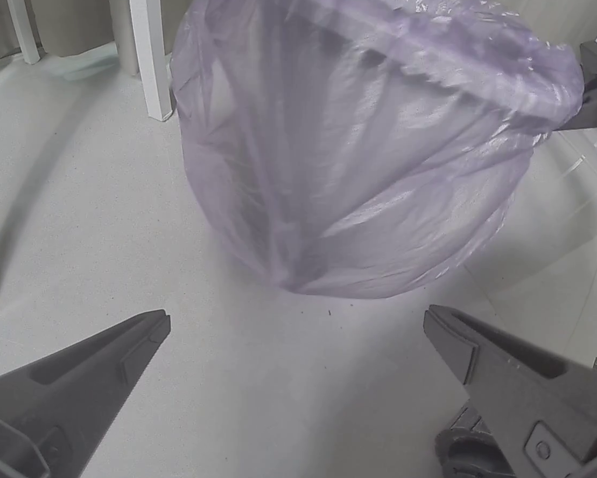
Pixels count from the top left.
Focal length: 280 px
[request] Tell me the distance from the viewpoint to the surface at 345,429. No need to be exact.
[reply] Approx. 23 cm.
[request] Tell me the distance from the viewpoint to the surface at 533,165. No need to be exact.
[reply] Approx. 51 cm.
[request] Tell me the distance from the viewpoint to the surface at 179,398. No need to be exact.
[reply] Approx. 22 cm.
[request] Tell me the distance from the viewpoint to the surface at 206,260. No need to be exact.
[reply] Approx. 27 cm.
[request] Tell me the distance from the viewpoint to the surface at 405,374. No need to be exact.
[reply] Approx. 26 cm.
